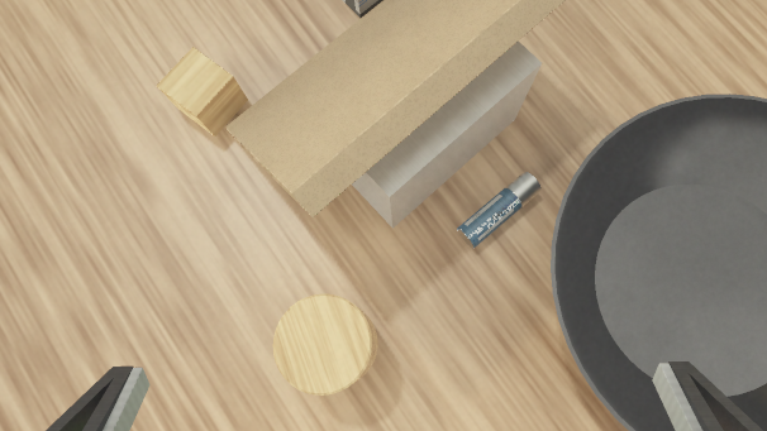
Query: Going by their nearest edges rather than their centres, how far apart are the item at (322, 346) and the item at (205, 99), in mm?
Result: 116 mm.
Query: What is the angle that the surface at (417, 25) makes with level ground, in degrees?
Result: 47°.
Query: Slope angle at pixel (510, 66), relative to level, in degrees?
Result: 0°.
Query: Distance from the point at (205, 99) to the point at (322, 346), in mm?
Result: 148 mm.
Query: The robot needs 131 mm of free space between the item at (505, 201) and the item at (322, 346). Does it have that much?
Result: No.
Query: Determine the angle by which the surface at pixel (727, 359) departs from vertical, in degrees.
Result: 90°.
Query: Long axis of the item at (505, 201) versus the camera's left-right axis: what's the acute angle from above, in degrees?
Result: 40°.
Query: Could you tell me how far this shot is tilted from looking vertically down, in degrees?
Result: 14°.
